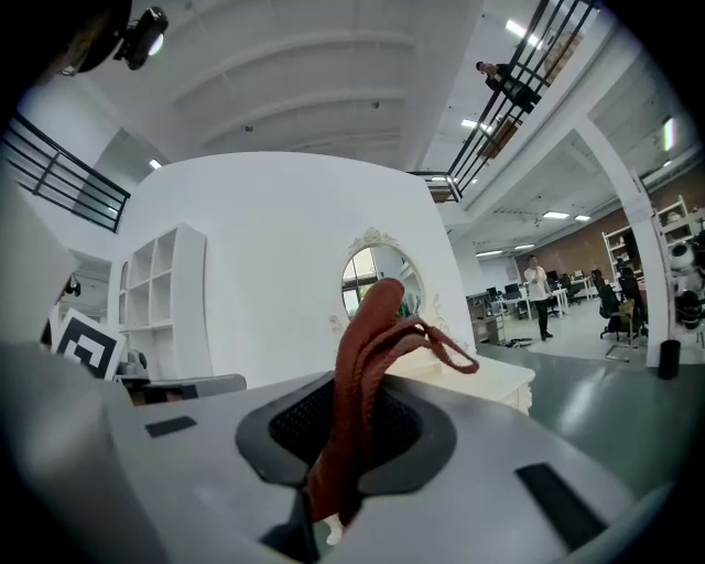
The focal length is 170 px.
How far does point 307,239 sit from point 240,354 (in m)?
0.78

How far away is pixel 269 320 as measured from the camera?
844mm

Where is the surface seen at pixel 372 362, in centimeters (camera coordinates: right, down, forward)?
(1.2, 4.8, 9.7)

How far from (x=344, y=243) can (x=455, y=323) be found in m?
0.77

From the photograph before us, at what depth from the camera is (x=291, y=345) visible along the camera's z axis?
819 millimetres

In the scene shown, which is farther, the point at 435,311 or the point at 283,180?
the point at 283,180

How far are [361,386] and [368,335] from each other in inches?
1.24

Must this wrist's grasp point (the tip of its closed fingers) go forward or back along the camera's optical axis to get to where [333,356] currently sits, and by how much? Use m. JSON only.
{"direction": "forward", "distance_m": 0.705}

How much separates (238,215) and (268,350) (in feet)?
3.02

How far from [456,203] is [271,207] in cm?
326.0

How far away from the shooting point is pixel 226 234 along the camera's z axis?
0.95 meters

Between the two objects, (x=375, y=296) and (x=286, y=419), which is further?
(x=375, y=296)

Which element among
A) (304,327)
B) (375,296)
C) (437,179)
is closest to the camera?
(375,296)

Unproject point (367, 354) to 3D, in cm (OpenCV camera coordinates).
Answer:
(0.9, 4.3, 9.8)

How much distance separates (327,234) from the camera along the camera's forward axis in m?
0.93

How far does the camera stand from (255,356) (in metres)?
0.81

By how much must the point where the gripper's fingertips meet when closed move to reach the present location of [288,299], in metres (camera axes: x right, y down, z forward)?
(-0.343, 0.025, 0.755)

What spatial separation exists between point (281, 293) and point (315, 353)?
0.37 meters

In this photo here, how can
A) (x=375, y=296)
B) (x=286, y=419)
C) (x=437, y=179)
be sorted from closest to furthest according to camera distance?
(x=286, y=419) < (x=375, y=296) < (x=437, y=179)

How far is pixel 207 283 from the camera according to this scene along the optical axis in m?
0.90

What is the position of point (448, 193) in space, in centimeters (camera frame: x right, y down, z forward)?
(197.1, -188.1, 289.6)

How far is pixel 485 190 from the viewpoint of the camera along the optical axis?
2105mm

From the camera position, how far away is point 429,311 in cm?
83.8

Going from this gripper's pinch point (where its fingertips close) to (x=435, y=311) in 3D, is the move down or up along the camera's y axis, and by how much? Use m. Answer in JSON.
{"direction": "down", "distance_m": 0.091}

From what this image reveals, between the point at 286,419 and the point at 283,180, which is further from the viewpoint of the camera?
the point at 283,180

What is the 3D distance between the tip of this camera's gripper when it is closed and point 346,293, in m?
0.78

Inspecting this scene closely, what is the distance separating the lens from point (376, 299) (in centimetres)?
11.3
